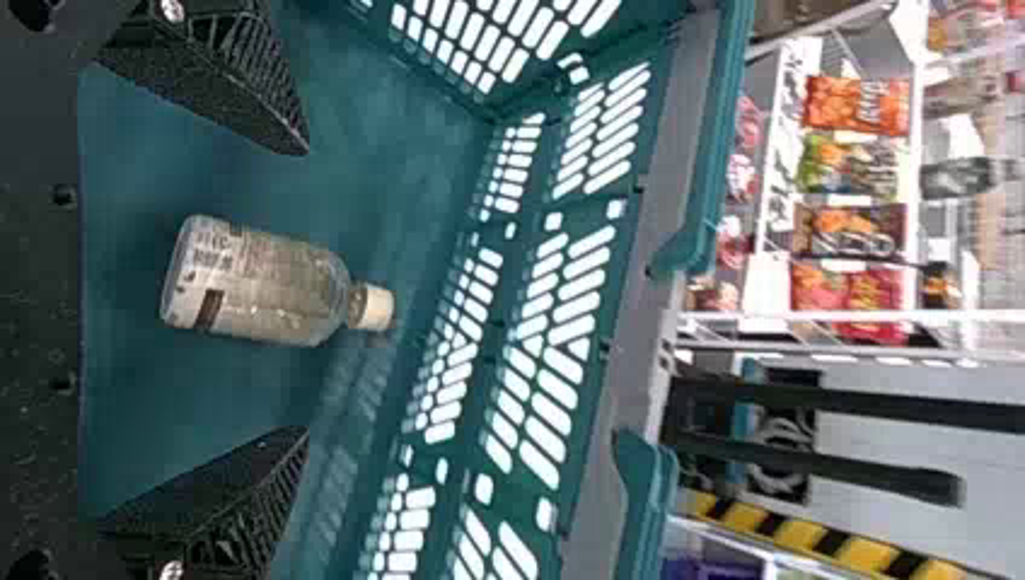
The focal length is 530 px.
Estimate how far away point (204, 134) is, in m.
0.337
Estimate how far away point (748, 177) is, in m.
1.526
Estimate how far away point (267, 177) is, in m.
0.360
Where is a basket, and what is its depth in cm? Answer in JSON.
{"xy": [134, 399], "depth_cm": 30.6}
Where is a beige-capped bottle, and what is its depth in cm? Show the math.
Position in the image: (259, 283)
Edge pixels: (168, 265), (391, 321)
Size in the image = sqrt((391 - 168)^2 + (321 - 265)^2) = 230 px
Real size ≈ 13.9 cm
Distance = focal length * real size / size in the image = 530 * 13.9 / 230 = 32.0 cm
